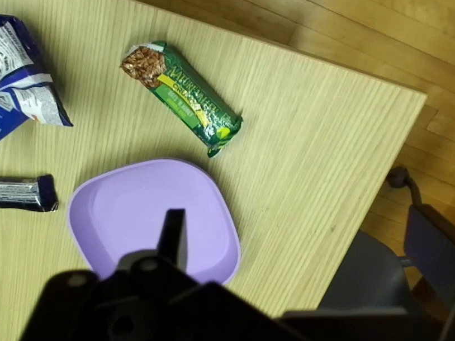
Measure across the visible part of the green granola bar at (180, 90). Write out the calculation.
Real size ≈ 12.8 cm
Edges: (136, 46), (229, 140)
Size in the image = √((229 − 136)² + (140 − 46)²) = 132 px
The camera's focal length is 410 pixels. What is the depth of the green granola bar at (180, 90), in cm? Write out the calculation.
Depth = focal length × real size / size in the image = 410 × 12.8 / 132 = 39.8 cm
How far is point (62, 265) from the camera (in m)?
0.529
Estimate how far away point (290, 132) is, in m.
0.434
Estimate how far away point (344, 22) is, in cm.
105.4
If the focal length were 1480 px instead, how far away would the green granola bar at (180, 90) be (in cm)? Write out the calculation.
Depth = focal length × real size / size in the image = 1480 × 12.8 / 132 = 143.5 cm
